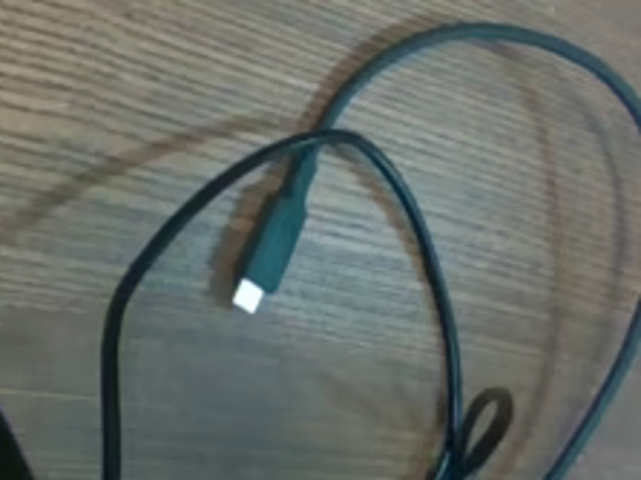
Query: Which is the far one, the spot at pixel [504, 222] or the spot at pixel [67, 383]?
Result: The spot at pixel [504, 222].
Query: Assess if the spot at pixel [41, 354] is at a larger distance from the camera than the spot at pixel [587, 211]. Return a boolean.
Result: False
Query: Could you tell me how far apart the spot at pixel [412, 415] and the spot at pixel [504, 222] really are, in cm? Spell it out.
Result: Six centimetres.
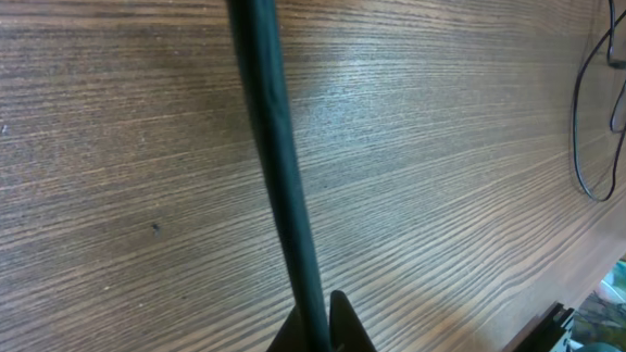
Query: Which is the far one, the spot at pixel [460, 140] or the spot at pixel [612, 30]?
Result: The spot at pixel [612, 30].
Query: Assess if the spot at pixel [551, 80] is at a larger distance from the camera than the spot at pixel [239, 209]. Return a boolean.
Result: True
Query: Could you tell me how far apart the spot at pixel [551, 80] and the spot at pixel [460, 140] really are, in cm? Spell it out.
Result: Fifteen centimetres.
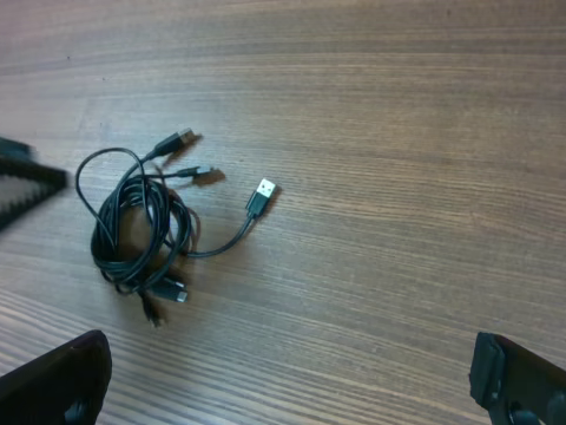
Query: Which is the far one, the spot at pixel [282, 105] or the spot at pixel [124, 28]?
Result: The spot at pixel [124, 28].
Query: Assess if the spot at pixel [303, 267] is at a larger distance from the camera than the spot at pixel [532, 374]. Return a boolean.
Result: True
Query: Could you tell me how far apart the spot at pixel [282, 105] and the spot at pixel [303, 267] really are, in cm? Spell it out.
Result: Fifteen centimetres.
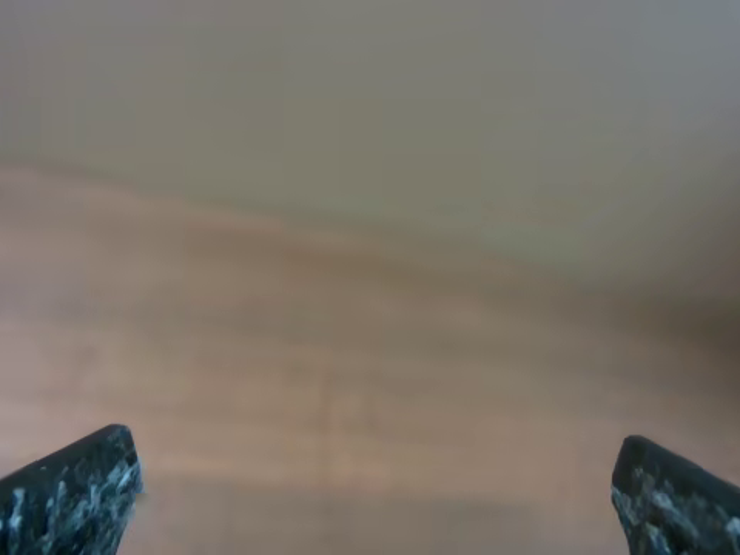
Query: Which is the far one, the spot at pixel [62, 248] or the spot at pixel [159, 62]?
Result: The spot at pixel [159, 62].
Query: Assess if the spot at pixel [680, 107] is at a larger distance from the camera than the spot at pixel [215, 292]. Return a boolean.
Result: True
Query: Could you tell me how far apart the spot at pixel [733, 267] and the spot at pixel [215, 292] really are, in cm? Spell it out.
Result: Seventy-seven centimetres.
